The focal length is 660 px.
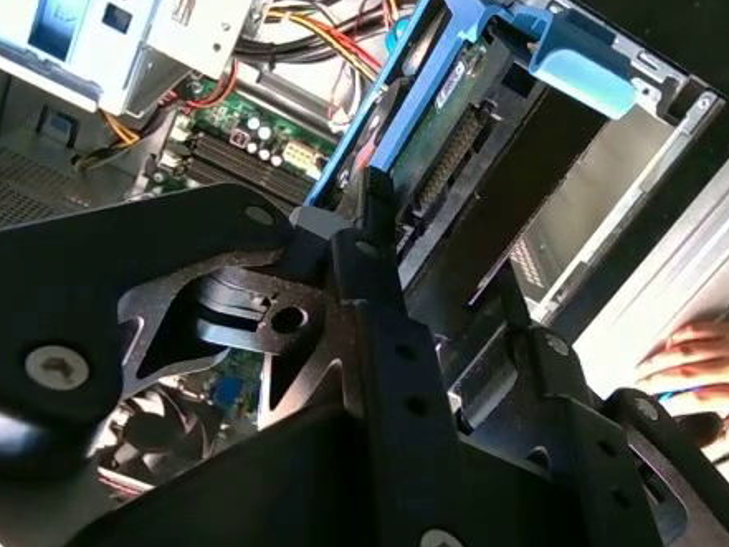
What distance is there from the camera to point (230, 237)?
103 millimetres

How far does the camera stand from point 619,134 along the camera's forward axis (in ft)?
1.241

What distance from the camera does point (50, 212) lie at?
1.298 feet

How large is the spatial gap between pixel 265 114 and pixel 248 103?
0.043 ft

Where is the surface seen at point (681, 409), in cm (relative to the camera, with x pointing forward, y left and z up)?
(52.0, -25.7, -11.0)

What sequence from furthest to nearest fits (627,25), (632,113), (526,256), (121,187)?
(121,187)
(526,256)
(632,113)
(627,25)

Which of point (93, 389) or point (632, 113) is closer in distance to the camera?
point (93, 389)

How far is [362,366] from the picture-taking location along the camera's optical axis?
86 mm

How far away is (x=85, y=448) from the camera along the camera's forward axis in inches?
2.69

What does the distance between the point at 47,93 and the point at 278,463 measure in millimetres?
452

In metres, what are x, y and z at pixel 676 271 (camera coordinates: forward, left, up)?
(0.519, -0.252, 0.001)

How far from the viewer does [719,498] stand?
0.333ft

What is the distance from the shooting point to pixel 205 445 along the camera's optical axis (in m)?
0.481

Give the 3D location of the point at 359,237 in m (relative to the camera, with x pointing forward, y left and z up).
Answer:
(0.121, 0.001, 0.007)

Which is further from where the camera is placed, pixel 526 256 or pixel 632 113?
pixel 526 256

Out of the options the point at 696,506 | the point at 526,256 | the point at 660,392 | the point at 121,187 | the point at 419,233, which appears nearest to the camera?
the point at 696,506

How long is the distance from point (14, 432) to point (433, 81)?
120 millimetres

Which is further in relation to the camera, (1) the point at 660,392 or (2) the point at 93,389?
(1) the point at 660,392

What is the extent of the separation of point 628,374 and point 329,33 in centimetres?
39.1

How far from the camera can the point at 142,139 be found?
0.442m

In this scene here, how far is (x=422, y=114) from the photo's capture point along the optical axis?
6.23 inches

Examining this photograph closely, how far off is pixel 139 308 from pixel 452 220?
7.0 cm

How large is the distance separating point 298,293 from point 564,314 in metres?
0.249
